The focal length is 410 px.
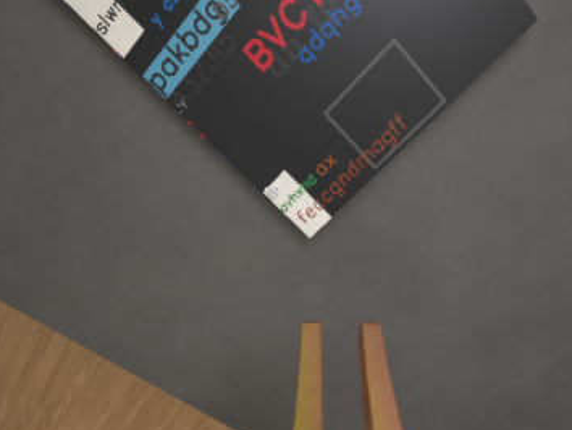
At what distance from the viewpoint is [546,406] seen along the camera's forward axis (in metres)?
0.236

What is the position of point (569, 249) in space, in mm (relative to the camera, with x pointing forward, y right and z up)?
(213, 155, -19)

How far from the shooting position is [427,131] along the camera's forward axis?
208 millimetres

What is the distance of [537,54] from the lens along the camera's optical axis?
0.641 feet

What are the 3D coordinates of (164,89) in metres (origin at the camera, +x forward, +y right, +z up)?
(0.208, -0.056, 0.056)

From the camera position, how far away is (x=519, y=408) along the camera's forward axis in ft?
0.783

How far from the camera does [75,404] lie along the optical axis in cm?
112.7

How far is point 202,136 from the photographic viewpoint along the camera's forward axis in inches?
8.37

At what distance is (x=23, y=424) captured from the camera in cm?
116.1

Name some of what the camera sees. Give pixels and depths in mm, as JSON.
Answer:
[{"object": "book", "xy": [275, 15], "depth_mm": 196}]

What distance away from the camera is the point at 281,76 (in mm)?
201

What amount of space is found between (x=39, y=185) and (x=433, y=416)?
10.59 inches
